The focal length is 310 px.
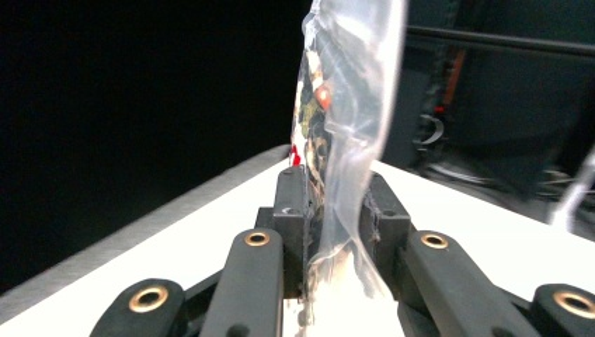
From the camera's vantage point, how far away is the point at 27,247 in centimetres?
77.1

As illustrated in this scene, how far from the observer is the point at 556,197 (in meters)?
1.356

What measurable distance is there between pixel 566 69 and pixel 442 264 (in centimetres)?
138.2

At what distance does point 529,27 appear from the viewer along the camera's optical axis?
108.7 centimetres

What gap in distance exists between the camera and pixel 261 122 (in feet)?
4.202

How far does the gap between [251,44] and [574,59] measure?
36.07 inches

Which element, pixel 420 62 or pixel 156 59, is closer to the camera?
pixel 156 59

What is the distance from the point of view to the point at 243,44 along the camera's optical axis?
1.044m

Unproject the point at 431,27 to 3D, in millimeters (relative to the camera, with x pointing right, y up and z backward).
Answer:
(428, 448, -964)

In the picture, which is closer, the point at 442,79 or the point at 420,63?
the point at 420,63

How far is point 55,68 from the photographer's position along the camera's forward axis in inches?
26.34

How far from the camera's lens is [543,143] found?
46.55 inches

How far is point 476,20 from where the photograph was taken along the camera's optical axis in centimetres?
127.0

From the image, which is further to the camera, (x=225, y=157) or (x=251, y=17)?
(x=225, y=157)

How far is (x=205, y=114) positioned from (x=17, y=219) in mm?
568

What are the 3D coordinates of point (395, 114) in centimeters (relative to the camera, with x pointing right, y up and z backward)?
(39.5, 21.7, -123.0)

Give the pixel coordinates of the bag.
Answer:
[351,84]

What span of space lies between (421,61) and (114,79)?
96.3 cm
